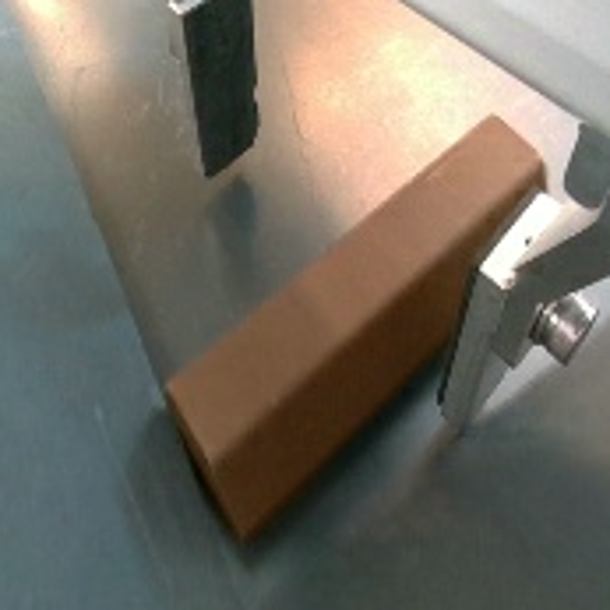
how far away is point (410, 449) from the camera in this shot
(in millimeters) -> approx. 136 mm
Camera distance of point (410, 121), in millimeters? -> approx. 190 mm
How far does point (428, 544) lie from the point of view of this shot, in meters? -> approx. 0.099 m
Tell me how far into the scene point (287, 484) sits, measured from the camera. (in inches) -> approx. 5.0 in
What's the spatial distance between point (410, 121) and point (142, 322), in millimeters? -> approx. 102 mm
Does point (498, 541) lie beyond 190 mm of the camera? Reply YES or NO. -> NO
